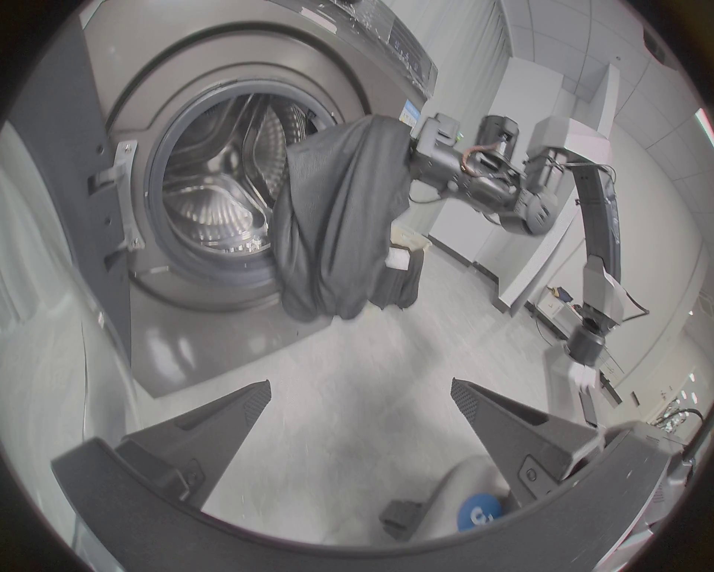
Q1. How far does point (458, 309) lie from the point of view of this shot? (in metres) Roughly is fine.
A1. 1.26 m.

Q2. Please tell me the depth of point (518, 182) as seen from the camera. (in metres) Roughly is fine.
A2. 0.18 m.

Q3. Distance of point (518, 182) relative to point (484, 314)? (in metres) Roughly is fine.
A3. 1.50 m.

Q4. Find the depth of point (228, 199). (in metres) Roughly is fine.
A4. 0.46 m.

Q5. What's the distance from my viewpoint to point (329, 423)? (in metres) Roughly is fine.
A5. 0.45 m.

